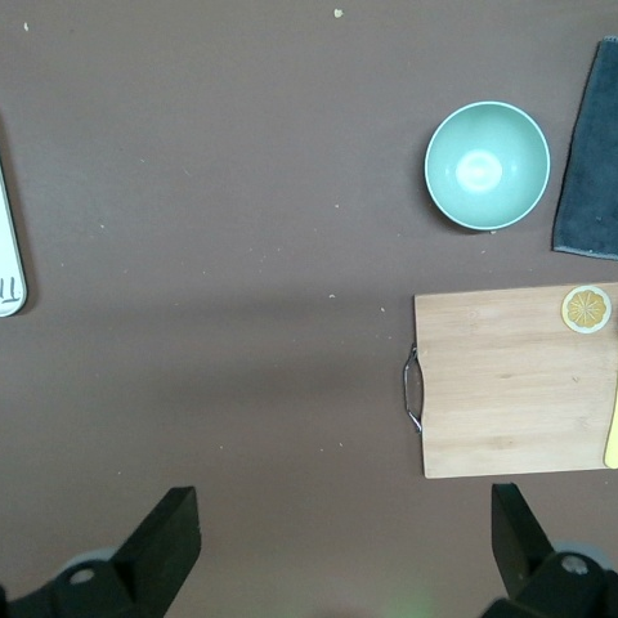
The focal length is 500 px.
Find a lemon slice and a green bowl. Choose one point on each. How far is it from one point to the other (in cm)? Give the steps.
Lemon slice: at (586, 305), depth ≈ 59.5 cm
Green bowl: at (488, 157), depth ≈ 57.2 cm
Difference in the image plane ≈ 20.9 cm
Depth difference = 59.5 - 57.2 = 2.3 cm
Distance = √(difference in the image plane² + depth difference²) = √(20.9² + 2.3²) = 21.0 cm
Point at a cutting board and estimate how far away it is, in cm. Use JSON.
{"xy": [520, 386], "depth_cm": 61.5}
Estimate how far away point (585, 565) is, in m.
0.102
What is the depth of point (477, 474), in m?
0.634
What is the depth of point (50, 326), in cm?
62.6
